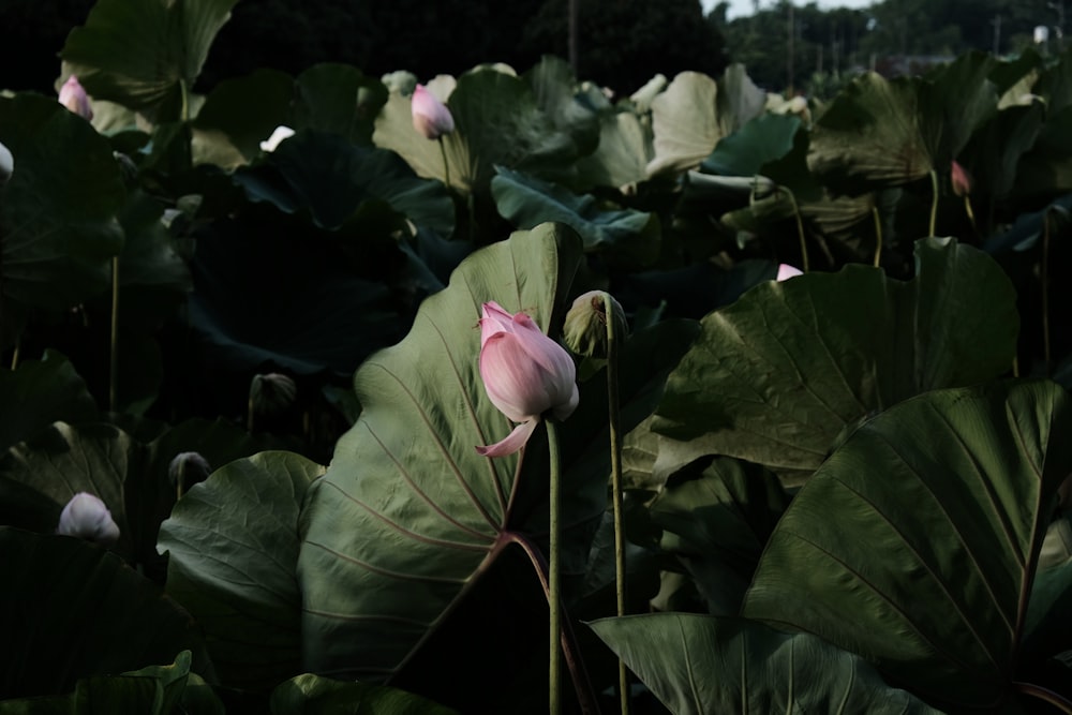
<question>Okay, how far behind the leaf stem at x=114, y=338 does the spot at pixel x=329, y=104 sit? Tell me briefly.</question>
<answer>It's 0.99m deeper.</answer>
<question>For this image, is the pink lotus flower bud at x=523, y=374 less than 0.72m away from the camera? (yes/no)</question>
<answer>no</answer>
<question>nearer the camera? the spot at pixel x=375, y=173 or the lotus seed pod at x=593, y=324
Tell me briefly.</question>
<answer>the lotus seed pod at x=593, y=324</answer>
